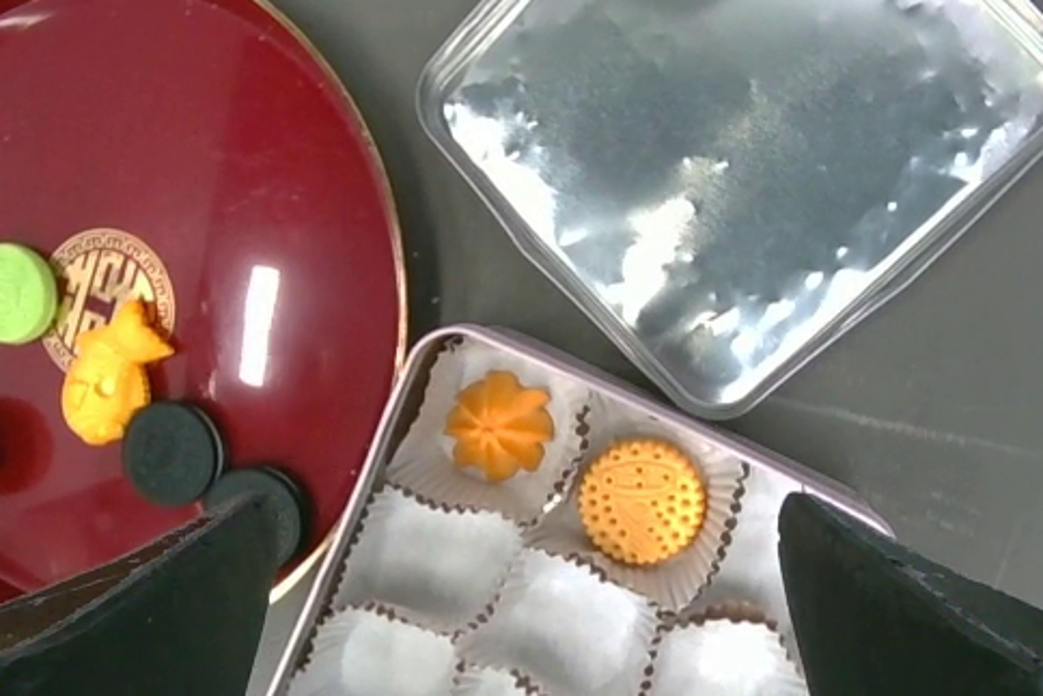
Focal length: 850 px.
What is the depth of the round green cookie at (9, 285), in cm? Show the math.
Actual span ≈ 4.4 cm
Edge pixels: (9, 244), (9, 343)
Span in pixels = 343 - 244 = 99 px
Distance = focal length × actual span / span in pixels = 850 × 4.4 / 99 = 37.8 cm
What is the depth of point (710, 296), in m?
0.33
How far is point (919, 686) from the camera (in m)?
0.10
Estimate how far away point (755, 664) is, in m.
0.31
